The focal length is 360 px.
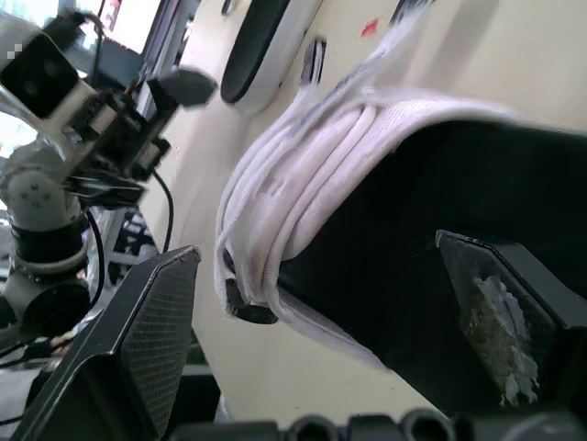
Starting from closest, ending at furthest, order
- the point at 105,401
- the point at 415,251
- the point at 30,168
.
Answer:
the point at 105,401 < the point at 415,251 < the point at 30,168

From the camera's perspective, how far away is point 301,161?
0.105 metres

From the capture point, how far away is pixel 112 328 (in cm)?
6.3

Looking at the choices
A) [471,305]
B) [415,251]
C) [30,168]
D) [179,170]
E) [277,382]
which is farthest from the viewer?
[179,170]

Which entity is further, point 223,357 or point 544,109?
point 223,357

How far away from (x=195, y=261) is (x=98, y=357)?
0.151 ft

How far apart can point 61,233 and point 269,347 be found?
0.758 feet

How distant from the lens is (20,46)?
0.223 metres

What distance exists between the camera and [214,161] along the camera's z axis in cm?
40.4

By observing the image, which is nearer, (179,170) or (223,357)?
(223,357)

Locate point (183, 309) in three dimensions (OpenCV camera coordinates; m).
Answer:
(-0.028, 0.022, 0.091)

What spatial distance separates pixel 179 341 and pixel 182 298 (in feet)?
0.034

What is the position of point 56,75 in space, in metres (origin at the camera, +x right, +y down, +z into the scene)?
(-0.156, -0.097, 0.233)

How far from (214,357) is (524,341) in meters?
0.257

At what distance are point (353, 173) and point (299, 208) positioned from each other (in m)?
0.018

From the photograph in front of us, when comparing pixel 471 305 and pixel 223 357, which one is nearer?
pixel 471 305

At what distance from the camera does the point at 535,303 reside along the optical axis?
6.3 centimetres

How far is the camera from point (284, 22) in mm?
286

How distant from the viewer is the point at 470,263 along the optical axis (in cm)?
8.4

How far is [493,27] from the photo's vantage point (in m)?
0.155

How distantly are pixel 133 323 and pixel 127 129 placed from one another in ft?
0.667

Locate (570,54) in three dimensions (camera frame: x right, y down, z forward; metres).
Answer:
(0.098, -0.060, 0.126)

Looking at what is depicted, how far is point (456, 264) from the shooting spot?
0.092 meters
